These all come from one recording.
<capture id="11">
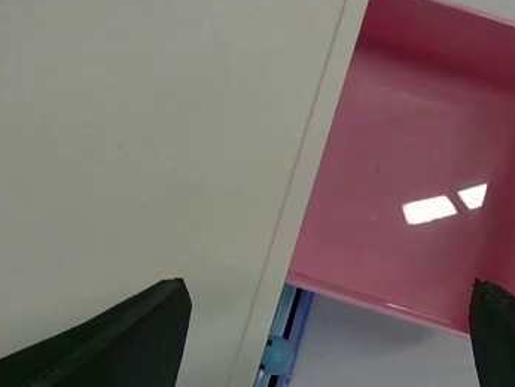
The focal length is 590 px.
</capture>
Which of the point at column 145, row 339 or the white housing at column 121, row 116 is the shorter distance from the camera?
Pretty sure it's the point at column 145, row 339.
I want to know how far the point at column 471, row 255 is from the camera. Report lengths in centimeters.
Roughly 31.1 centimeters.
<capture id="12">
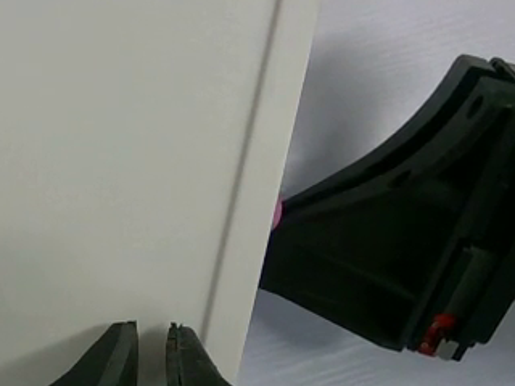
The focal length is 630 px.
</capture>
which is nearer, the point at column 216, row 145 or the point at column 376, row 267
The point at column 216, row 145 is in front.
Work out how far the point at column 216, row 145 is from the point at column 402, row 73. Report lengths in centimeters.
About 20.8 centimeters.
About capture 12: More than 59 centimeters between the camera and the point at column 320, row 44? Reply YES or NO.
NO
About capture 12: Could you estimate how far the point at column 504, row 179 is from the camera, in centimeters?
Estimated at 20.7 centimeters.
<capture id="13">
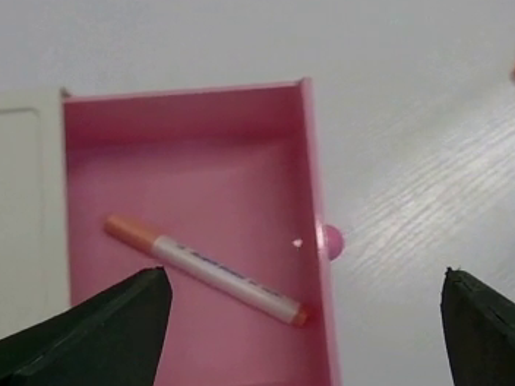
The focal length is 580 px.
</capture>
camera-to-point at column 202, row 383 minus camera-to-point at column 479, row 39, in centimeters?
About -11.4 centimeters.
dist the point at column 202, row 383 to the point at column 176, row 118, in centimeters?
About 14.3 centimeters, straight-line.
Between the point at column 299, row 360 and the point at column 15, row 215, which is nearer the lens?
That's the point at column 15, row 215.
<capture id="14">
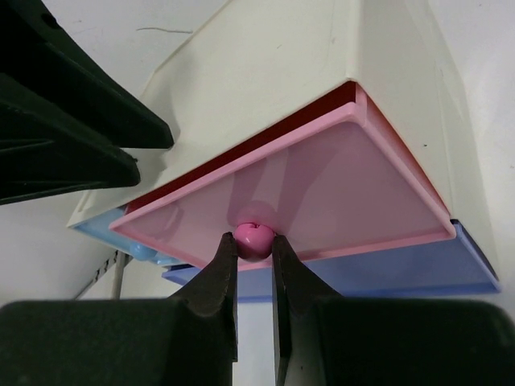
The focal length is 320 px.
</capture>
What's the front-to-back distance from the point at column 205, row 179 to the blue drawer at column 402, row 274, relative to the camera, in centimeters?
Close to 4.8 centimeters.
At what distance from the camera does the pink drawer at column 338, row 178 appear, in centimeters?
Roughly 10.2 centimeters.
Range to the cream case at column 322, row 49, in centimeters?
The camera is 10.1 centimeters from the cream case at column 322, row 49.
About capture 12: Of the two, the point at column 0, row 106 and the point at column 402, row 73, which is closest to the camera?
The closer one is the point at column 0, row 106.
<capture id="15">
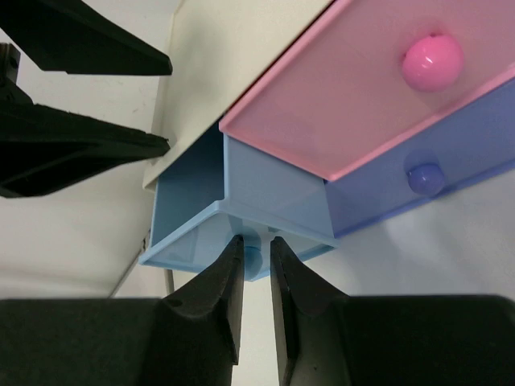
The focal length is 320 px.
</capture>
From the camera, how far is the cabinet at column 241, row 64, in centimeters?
Depth: 13.7 centimeters.
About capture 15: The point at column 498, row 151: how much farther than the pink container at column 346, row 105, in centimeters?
Looks like 3.4 centimeters.
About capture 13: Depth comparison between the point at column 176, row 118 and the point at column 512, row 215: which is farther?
Probably the point at column 512, row 215.
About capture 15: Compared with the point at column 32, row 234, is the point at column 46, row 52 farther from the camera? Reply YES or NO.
NO
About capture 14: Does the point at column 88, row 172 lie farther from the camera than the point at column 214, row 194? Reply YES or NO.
YES
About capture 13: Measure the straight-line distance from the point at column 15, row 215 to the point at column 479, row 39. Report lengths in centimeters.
Looks like 34.4 centimeters.
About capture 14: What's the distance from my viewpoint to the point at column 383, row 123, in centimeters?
It's 8.9 centimeters away.
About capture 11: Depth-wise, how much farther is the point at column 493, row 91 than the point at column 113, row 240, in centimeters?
About 4.9 centimeters further away.
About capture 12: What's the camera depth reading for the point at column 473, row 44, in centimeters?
Somewhere near 34.5 centimeters.
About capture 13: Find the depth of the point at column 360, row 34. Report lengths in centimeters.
The depth is 43.5 centimeters.
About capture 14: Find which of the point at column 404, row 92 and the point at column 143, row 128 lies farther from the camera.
The point at column 143, row 128, by depth.
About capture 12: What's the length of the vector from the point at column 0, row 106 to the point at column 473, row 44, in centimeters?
Somewhere around 26.9 centimeters.
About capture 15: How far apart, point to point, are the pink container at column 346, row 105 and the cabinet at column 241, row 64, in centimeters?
Looks like 4.8 centimeters.
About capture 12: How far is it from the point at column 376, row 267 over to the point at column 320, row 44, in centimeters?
My estimate is 14.0 centimeters.
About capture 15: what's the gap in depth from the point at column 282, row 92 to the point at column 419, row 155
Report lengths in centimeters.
4.5 centimeters behind.
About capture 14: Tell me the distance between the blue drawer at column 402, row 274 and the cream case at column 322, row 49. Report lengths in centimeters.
12.2 centimeters
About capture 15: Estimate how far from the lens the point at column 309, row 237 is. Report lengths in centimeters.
Depth: 15.6 centimeters.
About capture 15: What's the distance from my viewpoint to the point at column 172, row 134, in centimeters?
Depth: 18.0 centimeters.
